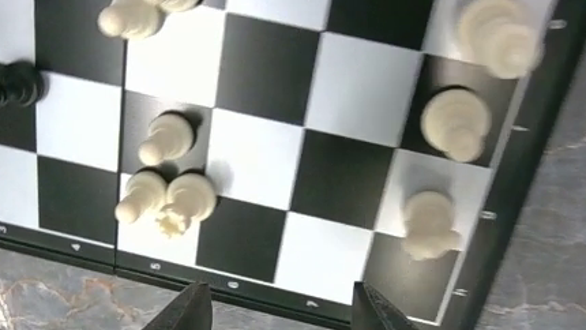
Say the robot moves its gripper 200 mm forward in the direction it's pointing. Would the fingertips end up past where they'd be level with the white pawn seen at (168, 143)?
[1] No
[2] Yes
[2] Yes

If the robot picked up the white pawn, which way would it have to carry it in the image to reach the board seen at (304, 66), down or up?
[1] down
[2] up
[2] up

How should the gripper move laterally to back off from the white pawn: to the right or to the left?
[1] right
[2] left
[1] right

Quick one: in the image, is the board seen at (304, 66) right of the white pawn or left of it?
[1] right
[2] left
[1] right

